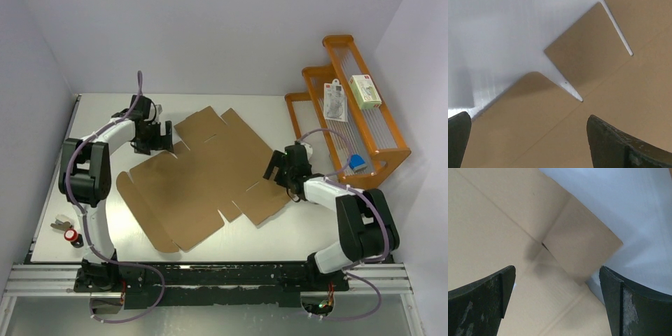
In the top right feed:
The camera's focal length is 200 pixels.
**Question:** I need to center on the cardboard at (638, 86). Shift left or right?
**Answer:** right

**Question:** What advance is still needed to bring the fingertips level with the cardboard at (638, 86)?
**Answer:** 4.2 centimetres

